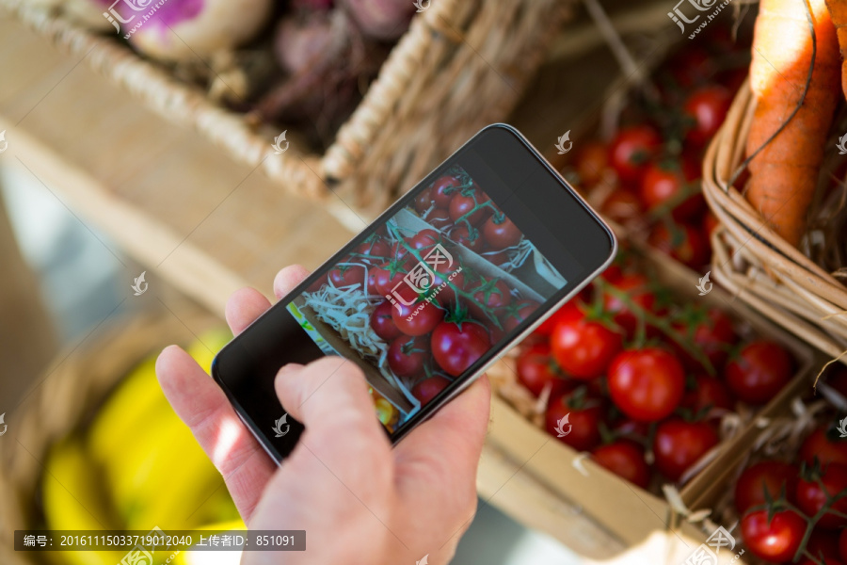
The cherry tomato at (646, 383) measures 3.2 cm across.
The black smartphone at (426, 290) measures 6.2 cm across.
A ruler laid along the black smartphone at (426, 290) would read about 13.6 cm.
